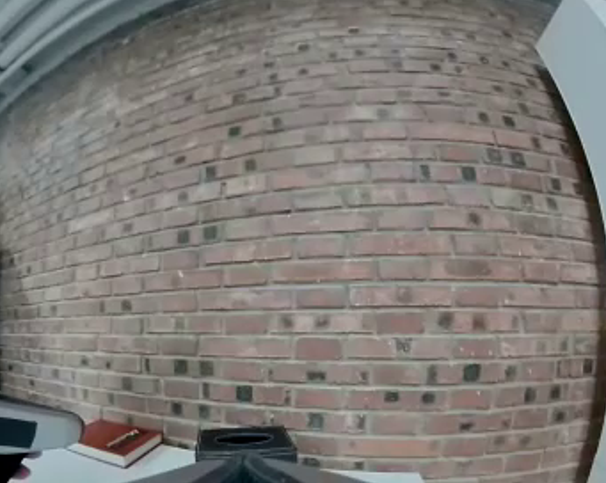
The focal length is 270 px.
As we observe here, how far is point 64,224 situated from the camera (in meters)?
0.737

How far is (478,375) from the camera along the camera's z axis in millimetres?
517

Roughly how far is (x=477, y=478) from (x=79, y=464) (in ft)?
3.152

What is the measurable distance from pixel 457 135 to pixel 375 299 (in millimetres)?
474

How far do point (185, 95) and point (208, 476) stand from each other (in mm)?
979

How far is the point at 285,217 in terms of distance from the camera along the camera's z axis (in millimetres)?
654

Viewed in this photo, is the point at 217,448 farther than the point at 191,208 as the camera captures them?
No

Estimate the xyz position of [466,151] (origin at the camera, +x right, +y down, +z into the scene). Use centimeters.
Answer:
(40.8, -23.9, 66.6)

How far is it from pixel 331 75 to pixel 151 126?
55.2 cm

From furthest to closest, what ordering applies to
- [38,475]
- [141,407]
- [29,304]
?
[29,304] → [141,407] → [38,475]

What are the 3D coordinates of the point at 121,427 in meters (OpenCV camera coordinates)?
(-0.494, 0.490, 0.508)

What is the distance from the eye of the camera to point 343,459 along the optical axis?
0.484m

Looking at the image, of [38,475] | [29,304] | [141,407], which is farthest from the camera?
[29,304]

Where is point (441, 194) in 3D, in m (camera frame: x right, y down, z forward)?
(0.325, -0.120, 0.640)

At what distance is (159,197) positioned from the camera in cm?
70.9

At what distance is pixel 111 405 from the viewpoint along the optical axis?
553 millimetres

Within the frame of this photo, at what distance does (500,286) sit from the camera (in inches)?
22.42

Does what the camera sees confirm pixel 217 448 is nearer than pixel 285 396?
Yes

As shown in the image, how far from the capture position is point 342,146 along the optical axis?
2.272 ft

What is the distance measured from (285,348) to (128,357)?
449mm

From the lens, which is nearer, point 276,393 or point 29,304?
point 276,393

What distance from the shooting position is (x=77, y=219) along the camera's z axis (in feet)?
2.408

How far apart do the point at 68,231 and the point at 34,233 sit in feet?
0.756
